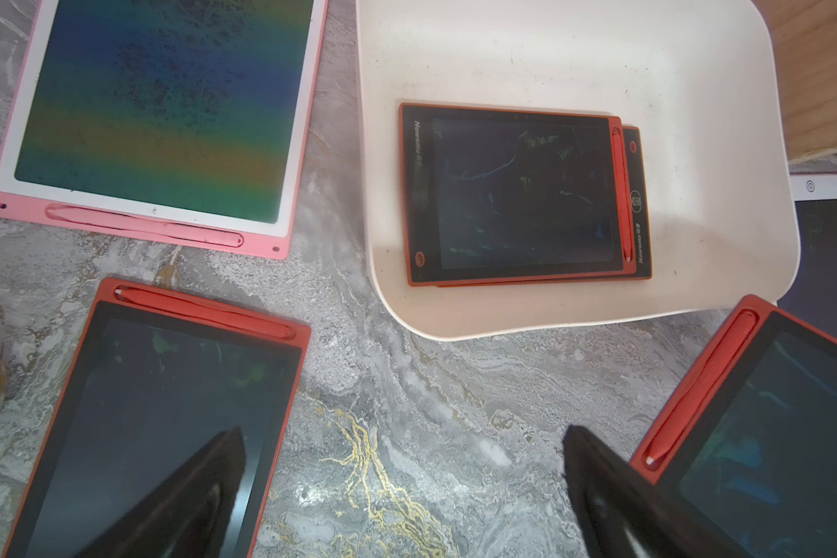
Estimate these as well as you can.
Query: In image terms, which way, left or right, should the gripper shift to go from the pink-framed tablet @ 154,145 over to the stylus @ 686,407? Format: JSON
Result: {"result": "right"}
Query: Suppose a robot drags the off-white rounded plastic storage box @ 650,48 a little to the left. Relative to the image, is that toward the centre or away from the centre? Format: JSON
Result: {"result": "toward the centre"}
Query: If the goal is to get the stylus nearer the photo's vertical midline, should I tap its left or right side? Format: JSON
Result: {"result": "right"}
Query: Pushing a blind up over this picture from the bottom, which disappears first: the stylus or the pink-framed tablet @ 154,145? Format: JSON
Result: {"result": "the stylus"}
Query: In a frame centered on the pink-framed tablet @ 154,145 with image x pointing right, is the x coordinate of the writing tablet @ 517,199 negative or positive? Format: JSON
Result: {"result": "positive"}
